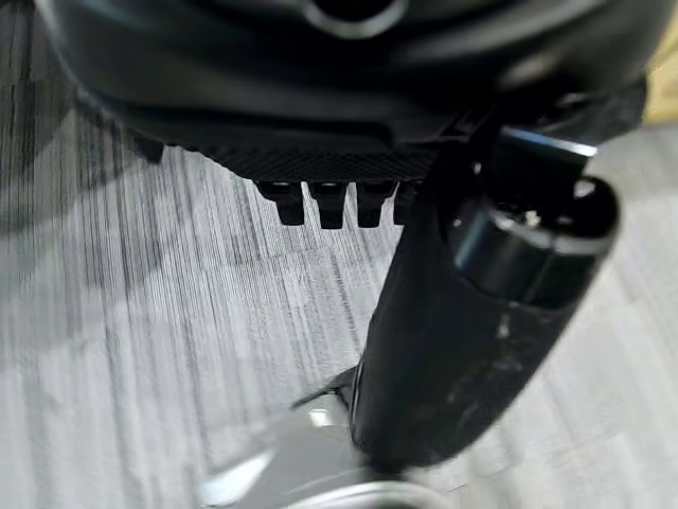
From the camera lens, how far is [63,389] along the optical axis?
53.6 centimetres

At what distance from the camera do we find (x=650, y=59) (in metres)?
0.048

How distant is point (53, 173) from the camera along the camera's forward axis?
25.54 inches

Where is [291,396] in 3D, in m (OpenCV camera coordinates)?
(-0.115, 0.230, 0.579)

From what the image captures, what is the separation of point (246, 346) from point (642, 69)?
62.4cm

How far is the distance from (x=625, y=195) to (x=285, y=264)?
2.921 ft

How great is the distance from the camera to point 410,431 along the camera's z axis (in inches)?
2.90

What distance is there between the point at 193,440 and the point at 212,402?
0.205 feet

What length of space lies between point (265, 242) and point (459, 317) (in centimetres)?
64.3

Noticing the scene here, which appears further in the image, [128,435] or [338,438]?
[128,435]

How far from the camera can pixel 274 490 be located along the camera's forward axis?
0.189 meters

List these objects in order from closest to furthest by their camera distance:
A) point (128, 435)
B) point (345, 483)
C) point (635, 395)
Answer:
point (345, 483), point (128, 435), point (635, 395)

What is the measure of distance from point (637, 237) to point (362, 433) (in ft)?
3.353

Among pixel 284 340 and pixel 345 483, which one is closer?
pixel 345 483

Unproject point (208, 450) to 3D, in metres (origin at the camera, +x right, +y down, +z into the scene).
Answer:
(-0.245, 0.302, 0.538)

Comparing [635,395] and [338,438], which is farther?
[635,395]

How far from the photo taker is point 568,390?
0.661 m

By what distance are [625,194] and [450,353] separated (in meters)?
1.070

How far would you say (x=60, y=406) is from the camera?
529 millimetres

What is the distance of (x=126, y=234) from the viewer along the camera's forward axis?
631 mm

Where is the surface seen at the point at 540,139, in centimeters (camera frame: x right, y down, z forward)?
(2.6, -1.8, 4.6)

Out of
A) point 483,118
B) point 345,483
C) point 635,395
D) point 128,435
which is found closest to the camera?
point 483,118

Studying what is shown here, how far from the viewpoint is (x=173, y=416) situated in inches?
21.52
